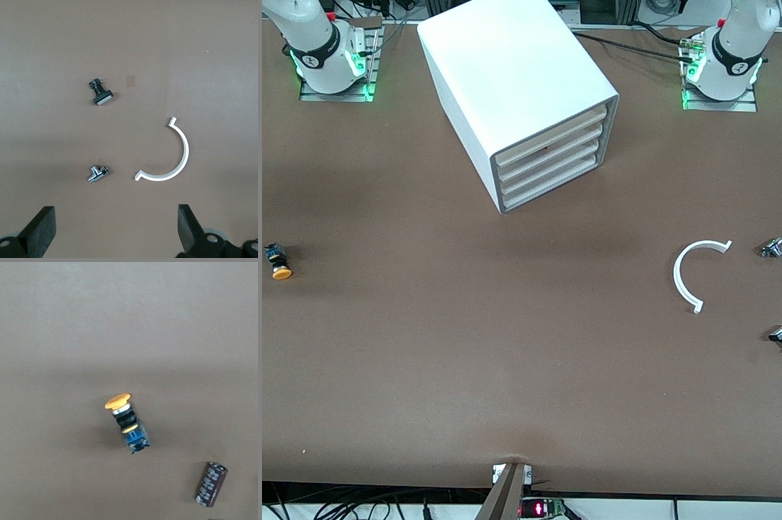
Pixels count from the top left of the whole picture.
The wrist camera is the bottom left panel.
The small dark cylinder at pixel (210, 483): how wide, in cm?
3.4
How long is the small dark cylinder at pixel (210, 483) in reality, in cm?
6.8
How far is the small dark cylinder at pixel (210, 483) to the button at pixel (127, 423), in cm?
15.2
